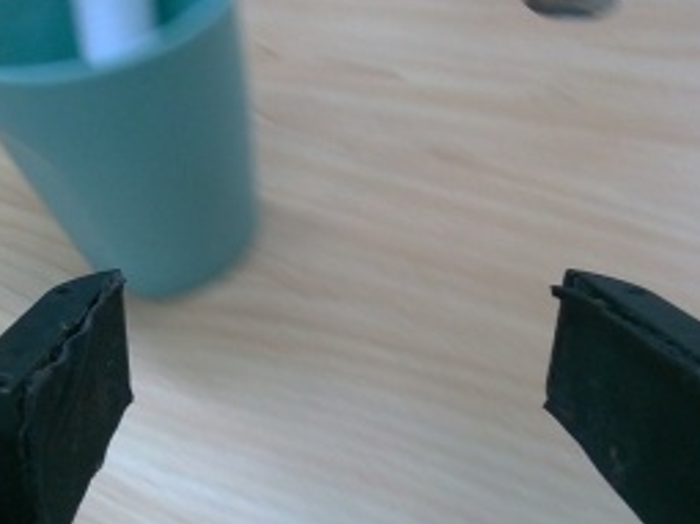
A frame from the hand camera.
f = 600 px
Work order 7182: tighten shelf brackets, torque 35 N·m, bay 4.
In this picture, how far from the camera is the spot at pixel <391, 355>? I need it in cm. Format: JSON Answer: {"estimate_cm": 20.1}
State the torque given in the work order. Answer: 35 N·m
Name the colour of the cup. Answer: Teal, or blue-green
For this image, determine the depth of the mug at pixel <124, 144>. I need it in cm. Format: JSON Answer: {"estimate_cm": 16.4}
The spot at pixel <522, 330> closer than 10 cm to the lens? Format: JSON Answer: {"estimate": false}
Find the real distance, not the image one, between the mug at pixel <124, 144> and the spot at pixel <119, 141>. I need it in cm. Format: JSON Answer: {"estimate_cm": 0.2}
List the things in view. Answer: A cup with a white object inside, a wooden surface, two gripper fingers and part of a dark object at the top edge are in view.
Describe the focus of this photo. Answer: The photo is soft and low in resolution, with the background blurrier than the gripper fingers.
